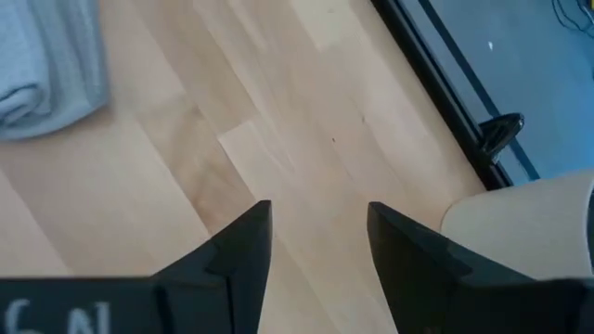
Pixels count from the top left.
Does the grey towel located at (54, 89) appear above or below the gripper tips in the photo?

above

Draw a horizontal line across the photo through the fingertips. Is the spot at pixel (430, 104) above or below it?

above

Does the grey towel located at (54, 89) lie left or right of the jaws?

left

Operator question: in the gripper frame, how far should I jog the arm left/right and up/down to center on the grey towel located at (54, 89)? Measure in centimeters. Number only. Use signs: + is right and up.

(-19.4, 3.2)

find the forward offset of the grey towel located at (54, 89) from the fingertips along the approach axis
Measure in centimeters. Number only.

13.7

